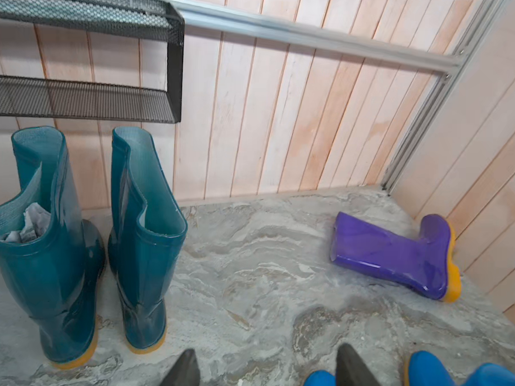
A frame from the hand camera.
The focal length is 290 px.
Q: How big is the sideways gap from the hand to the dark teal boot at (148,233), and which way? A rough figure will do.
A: Roughly 10 centimetres left for the dark teal boot at (148,233).
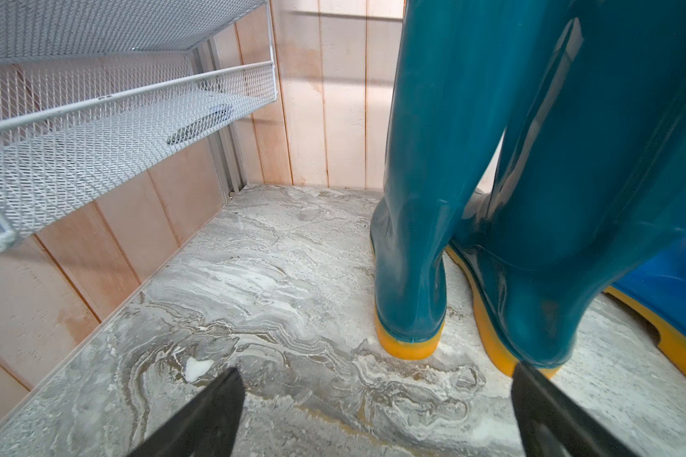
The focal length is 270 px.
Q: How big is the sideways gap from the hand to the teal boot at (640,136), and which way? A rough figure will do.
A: Roughly 11 centimetres right for the teal boot at (640,136).
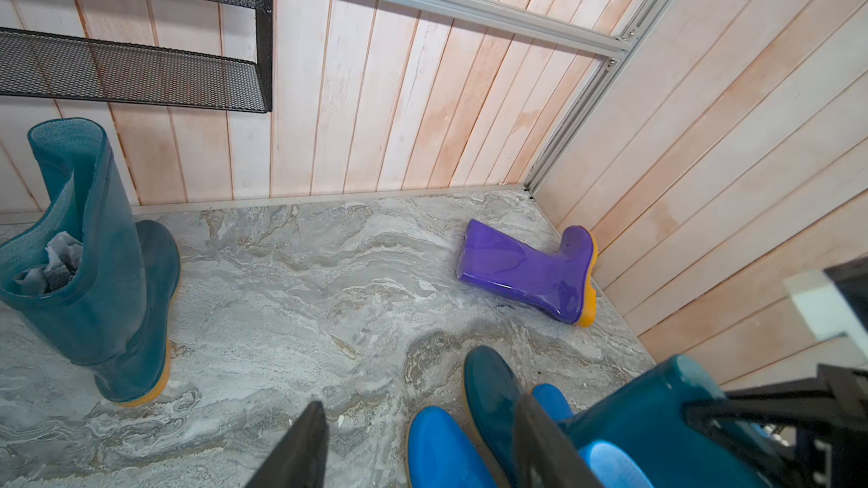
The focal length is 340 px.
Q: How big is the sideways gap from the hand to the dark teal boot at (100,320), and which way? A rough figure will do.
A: Roughly 23 centimetres left for the dark teal boot at (100,320).
